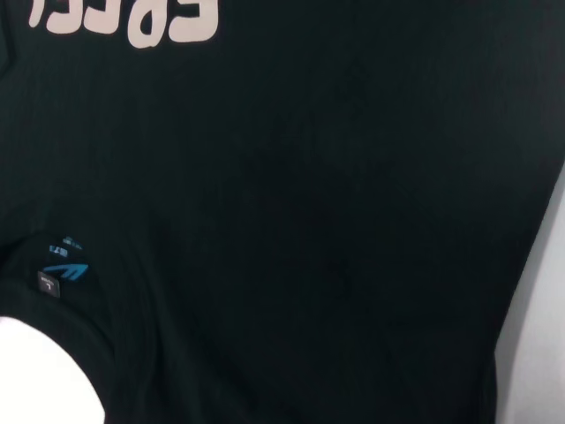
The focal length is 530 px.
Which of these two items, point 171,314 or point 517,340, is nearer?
point 517,340

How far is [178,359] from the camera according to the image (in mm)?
271

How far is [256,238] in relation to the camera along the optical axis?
255 mm

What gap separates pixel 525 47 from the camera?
7.77 inches

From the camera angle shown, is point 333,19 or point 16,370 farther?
point 16,370

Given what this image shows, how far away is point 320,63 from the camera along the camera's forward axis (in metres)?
0.244

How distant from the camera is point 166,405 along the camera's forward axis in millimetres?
271

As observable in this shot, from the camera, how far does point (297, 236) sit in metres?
0.242

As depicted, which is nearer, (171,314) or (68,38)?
(171,314)

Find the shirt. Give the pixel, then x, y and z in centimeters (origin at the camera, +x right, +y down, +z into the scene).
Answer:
(336, 221), at (2.1, 0.4, 23.2)

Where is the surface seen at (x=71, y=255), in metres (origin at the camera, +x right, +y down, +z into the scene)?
(-0.130, 0.026, 0.325)

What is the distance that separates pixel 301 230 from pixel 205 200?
60mm

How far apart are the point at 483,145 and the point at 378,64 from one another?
0.058 meters

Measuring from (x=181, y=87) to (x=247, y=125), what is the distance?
5.3 cm

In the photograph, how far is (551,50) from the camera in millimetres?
192

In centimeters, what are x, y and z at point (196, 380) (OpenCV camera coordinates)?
(-4.5, 8.2, 26.3)

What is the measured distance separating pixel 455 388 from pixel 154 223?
172 mm

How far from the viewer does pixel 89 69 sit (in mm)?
335
